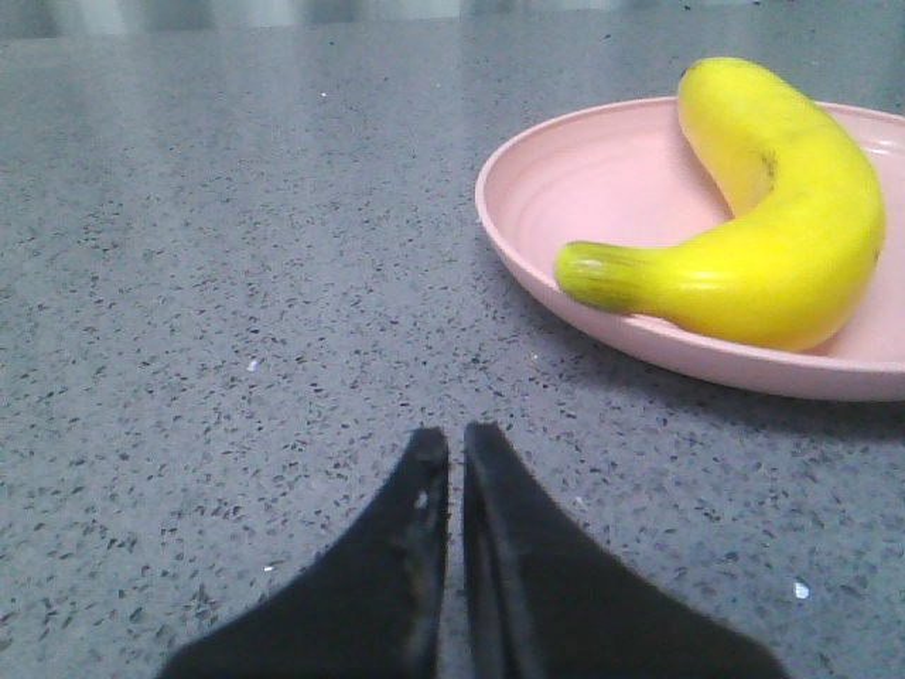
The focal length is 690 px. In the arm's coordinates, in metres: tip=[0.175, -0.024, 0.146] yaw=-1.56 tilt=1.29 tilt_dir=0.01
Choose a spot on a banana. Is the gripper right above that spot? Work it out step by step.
Banana: pixel (774, 279)
Spot straight below the gripper: (444, 643)
Gap right in the image ~ 0.083 m
Gap up in the image ~ 0.074 m
Image right, in the arm's axes = (cos(yaw), sin(yaw)) = (cos(-1.56), sin(-1.56)) = (0.011, -1.000)
Image up, in the arm's axes = (-sin(yaw), cos(yaw)) = (1.000, 0.011)
Move = gap right * image right + gap up * image up = 0.083 * (0.011, -1.000) + 0.074 * (1.000, 0.011) = (0.075, -0.082) m
New position = tip + move = (0.175, -0.024) + (0.075, -0.082) = (0.250, -0.106) m
Distance to move = sqrt(0.075**2 + (-0.082)**2) = 0.111 m
Lined up (within 0.02 m)? 0.111 >= 0.02, so no
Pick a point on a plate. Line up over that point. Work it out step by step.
Plate: pixel (611, 173)
Spot straight below the gripper: (444, 643)
Gap right in the image ~ 0.073 m
Gap up in the image ~ 0.214 m
Image right, in the arm's axes = (cos(yaw), sin(yaw)) = (cos(-1.56), sin(-1.56)) = (0.011, -1.000)
Image up, in the arm's axes = (-sin(yaw), cos(yaw)) = (1.000, 0.011)
Move = gap right * image right + gap up * image up = 0.073 * (0.011, -1.000) + 0.214 * (1.000, 0.011) = (0.215, -0.071) m
New position = tip + move = (0.175, -0.024) + (0.215, -0.071) = (0.390, -0.095) m
Distance to move = sqrt(0.215**2 + (-0.071)**2) = 0.226 m
Lined up before the move (within 0.02 m)? 0.226 >= 0.02, so no
